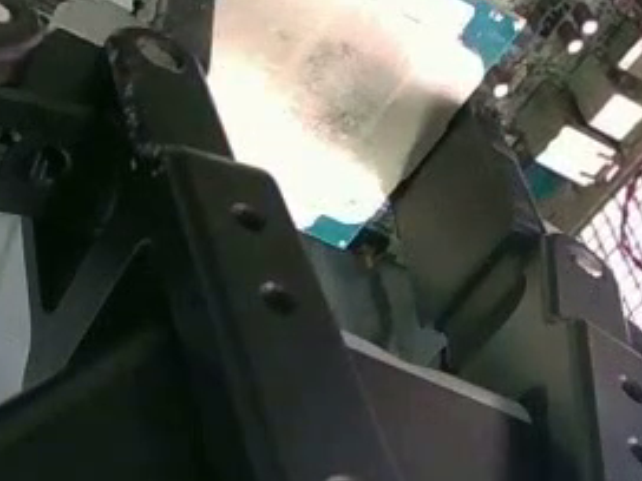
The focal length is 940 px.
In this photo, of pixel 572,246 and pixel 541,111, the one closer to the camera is pixel 572,246.
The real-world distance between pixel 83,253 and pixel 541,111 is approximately 0.253 m.
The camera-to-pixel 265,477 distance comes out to 0.064 m.
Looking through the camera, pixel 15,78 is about 0.100 m away.
